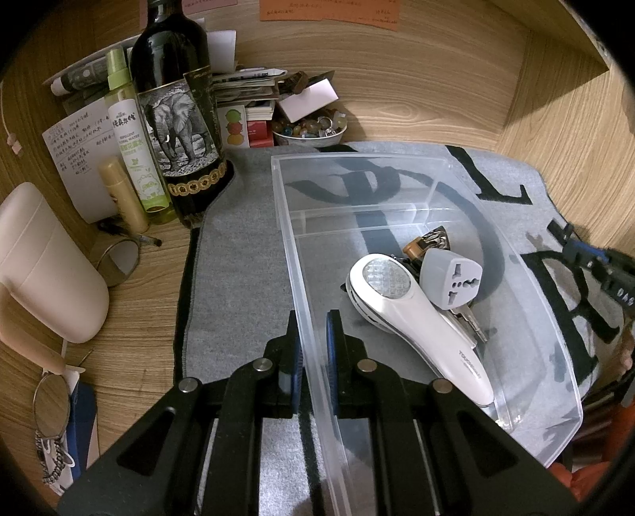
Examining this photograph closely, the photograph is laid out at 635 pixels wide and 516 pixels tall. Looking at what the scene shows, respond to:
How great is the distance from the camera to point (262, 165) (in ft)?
0.882

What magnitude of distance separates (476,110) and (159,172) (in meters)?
0.565

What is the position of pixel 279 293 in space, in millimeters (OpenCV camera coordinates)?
(-31, 29, 193)

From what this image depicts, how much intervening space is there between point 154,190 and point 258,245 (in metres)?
0.140

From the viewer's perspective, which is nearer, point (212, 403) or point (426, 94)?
point (212, 403)

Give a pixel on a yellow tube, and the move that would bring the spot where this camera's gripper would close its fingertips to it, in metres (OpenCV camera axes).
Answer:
[122, 195], offset (-0.213, -0.102, 0.066)

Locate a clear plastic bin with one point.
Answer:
[397, 190]

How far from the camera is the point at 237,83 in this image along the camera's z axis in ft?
0.650

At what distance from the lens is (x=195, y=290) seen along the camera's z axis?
190mm

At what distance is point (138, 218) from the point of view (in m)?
0.227

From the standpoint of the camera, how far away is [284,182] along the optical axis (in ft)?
0.607

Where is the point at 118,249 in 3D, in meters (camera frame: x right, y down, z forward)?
(-0.244, -0.010, 0.224)

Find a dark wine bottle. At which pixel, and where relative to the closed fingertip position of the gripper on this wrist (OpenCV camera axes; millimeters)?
(174, 118), offset (-113, -143, 14)

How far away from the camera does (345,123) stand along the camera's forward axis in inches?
12.30

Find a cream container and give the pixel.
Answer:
(43, 261)

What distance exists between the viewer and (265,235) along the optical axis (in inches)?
8.91

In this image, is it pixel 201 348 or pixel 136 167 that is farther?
pixel 136 167

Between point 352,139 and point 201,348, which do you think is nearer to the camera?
point 201,348

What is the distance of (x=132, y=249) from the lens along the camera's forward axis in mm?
225

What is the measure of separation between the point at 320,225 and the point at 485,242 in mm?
153

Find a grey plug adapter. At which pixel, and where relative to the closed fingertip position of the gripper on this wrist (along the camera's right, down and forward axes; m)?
(450, 282), offset (0.085, -0.019, 0.010)

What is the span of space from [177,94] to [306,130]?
7.14 inches

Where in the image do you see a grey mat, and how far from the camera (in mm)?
(237, 246), 216 mm
